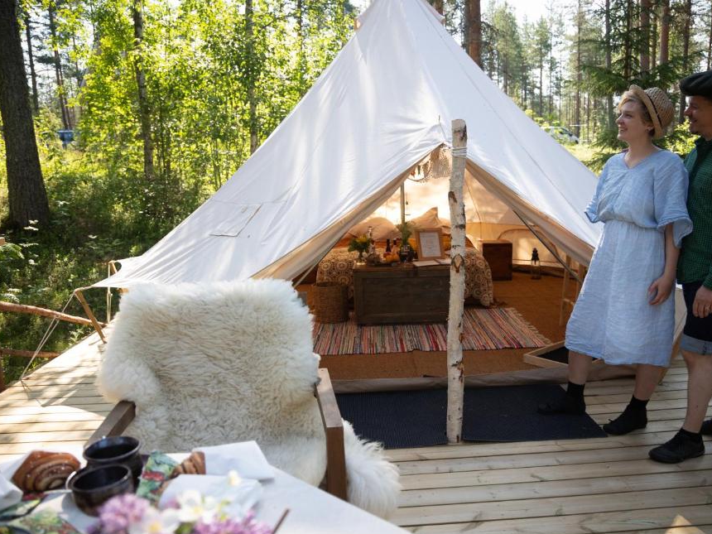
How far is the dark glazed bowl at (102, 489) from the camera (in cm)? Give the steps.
Edges: (74, 504), (128, 468)
True span ≈ 11.1 cm
Span in the image = √((128 - 74)² + (504 - 468)²) = 65 px
Focal length ≈ 550 px
Depth = focal length × true span / span in the image = 550 × 11.1 / 65 = 93.9 cm
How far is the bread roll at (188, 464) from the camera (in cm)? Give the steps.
Edges: (170, 476), (206, 471)
True span ≈ 7.0 cm
Span in the image = √((206 - 170)² + (476 - 471)²) = 36 px
Depth = focal length × true span / span in the image = 550 × 7.0 / 36 = 106.9 cm
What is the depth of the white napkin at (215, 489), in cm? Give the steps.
Edges: (165, 488), (260, 498)
True span ≈ 17.0 cm
Span in the image = √((260 - 165)² + (498 - 488)²) = 96 px
Depth = focal length × true span / span in the image = 550 × 17.0 / 96 = 97.4 cm
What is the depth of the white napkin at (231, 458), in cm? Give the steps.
Edges: (205, 473), (270, 464)
True span ≈ 13.4 cm
Span in the image = √((270 - 205)² + (473 - 464)²) = 66 px
Depth = focal length × true span / span in the image = 550 × 13.4 / 66 = 111.7 cm
